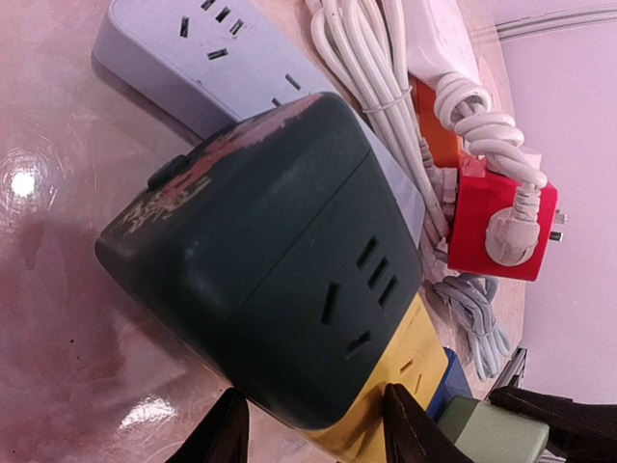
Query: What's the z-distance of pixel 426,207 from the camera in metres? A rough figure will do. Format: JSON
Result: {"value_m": 0.19}
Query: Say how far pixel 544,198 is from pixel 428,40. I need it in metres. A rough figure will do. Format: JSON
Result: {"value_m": 0.10}
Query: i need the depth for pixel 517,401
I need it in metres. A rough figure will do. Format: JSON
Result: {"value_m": 0.10}
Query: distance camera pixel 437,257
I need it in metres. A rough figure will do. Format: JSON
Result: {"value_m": 0.20}
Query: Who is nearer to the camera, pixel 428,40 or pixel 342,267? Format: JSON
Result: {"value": "pixel 342,267"}
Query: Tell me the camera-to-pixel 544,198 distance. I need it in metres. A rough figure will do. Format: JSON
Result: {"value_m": 0.15}
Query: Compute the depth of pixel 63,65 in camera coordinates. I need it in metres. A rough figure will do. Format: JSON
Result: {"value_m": 0.08}
